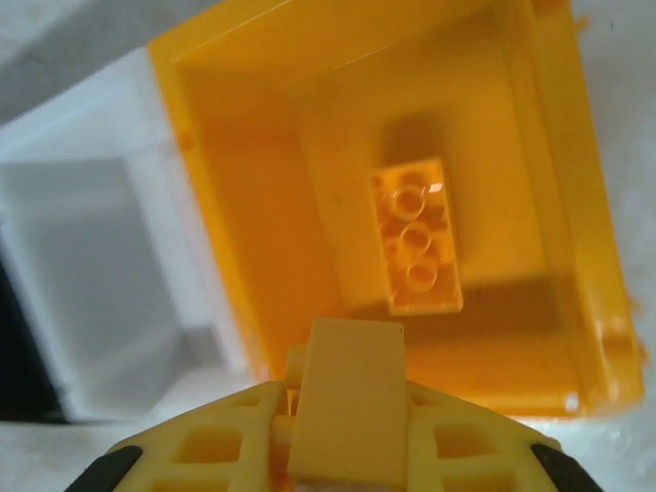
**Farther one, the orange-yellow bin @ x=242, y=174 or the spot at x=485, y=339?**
The spot at x=485, y=339.

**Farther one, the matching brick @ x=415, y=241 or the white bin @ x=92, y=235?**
The white bin.

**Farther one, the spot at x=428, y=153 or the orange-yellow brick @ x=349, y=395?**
The spot at x=428, y=153.

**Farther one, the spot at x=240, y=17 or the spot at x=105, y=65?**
The spot at x=105, y=65.

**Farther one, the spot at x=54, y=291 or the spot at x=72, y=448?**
The spot at x=72, y=448.

